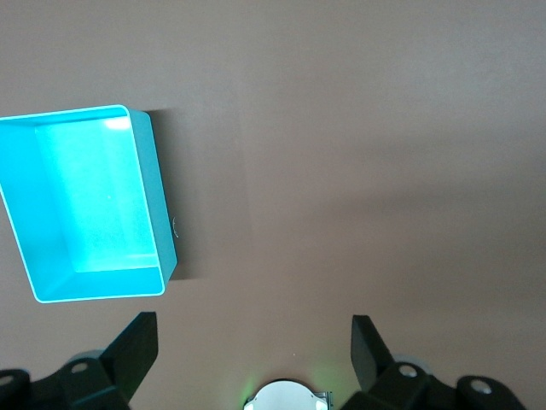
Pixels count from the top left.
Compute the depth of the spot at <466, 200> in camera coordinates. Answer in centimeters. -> 61.7 cm.
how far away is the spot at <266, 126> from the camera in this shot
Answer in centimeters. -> 59.3 cm.
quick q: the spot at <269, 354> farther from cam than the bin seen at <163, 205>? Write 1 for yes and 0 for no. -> 1
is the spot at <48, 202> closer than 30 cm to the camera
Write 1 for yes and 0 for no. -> 0
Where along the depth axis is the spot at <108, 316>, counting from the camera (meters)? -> 0.708 m.
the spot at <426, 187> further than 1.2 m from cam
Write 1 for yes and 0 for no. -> 0
